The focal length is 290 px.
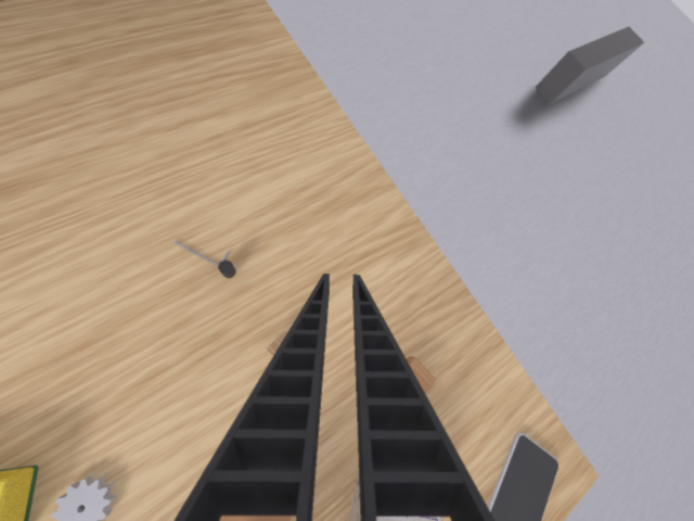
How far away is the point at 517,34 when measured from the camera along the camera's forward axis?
2.038 m

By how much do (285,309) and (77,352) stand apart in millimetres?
256

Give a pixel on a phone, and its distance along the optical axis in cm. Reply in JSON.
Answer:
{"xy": [524, 482], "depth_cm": 41.3}

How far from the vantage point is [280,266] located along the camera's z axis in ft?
1.461

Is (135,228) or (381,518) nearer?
(381,518)

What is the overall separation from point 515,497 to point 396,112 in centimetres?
165.7

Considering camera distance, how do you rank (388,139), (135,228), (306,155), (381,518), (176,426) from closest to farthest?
(381,518) < (176,426) < (135,228) < (306,155) < (388,139)

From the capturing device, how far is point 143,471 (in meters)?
0.343

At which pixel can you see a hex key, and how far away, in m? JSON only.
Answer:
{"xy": [202, 255], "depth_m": 0.424}

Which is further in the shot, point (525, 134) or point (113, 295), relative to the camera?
point (525, 134)

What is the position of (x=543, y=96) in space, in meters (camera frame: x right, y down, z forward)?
(1.258, -1.050, 1.881)

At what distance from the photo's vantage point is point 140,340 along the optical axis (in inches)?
15.00

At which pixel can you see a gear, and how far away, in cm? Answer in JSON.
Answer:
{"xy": [85, 500], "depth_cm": 31.6}

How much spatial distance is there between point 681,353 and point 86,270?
238.3 centimetres

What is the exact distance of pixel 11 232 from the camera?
389 mm

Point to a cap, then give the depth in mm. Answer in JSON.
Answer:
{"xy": [227, 269], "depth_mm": 401}

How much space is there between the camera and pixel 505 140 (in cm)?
171.0

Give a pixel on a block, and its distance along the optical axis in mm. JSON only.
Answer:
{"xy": [421, 373], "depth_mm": 412}

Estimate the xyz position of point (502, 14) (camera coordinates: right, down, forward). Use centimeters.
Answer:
(109.5, -172.9, 207.1)

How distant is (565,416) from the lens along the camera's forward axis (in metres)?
1.283

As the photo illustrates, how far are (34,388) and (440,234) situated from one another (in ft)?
4.567

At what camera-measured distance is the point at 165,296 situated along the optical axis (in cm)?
40.2
